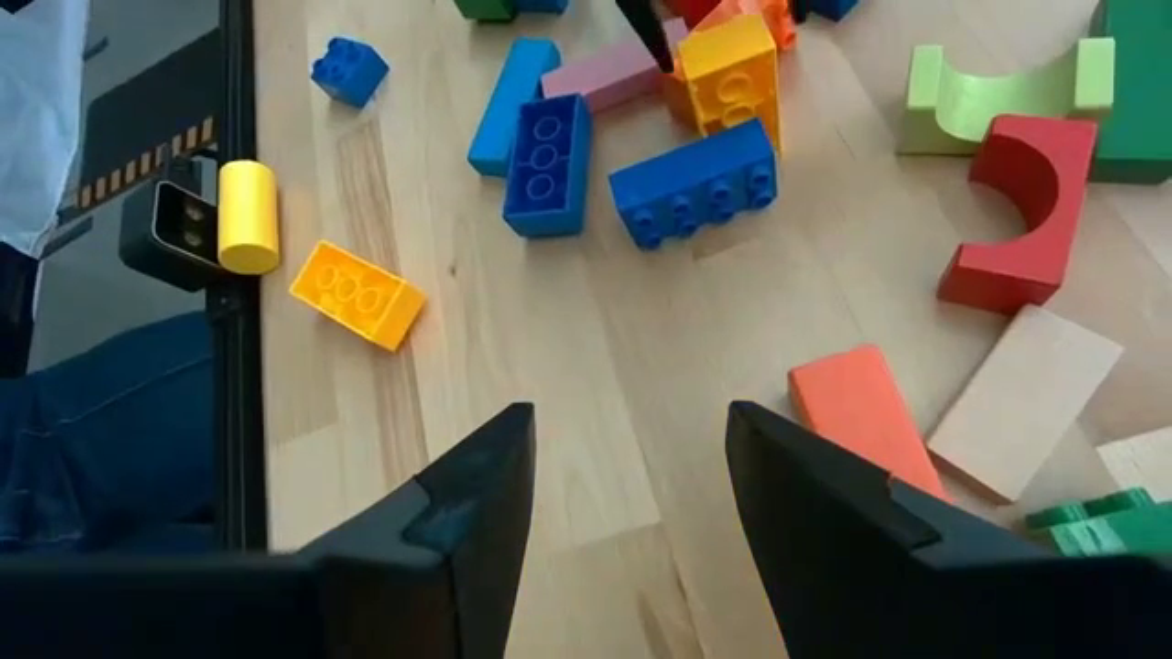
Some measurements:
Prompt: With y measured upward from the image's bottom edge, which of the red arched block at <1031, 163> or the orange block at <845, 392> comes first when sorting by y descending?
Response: The red arched block

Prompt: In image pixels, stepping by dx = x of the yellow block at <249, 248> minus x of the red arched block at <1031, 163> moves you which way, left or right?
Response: Left

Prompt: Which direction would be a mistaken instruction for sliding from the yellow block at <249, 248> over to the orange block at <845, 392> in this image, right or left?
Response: Left

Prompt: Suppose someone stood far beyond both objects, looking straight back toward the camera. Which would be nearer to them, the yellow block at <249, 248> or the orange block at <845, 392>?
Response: The yellow block

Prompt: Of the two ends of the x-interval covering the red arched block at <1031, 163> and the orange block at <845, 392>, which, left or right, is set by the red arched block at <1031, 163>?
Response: Right

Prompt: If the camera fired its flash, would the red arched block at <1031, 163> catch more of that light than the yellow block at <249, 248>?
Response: Yes

